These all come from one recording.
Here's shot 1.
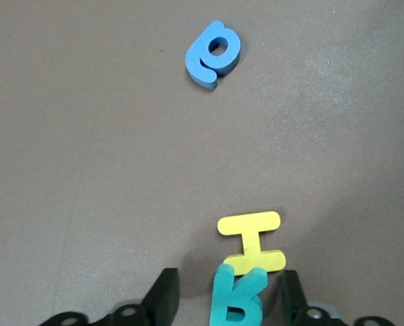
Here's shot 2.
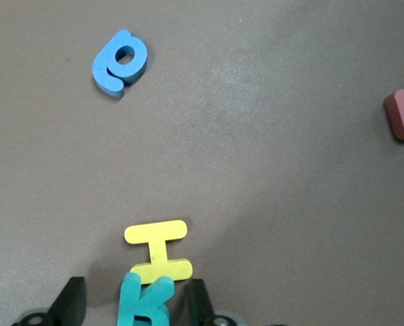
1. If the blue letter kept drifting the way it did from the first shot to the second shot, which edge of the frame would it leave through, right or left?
left
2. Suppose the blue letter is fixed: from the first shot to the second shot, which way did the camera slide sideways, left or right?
right
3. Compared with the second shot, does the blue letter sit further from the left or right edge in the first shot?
left
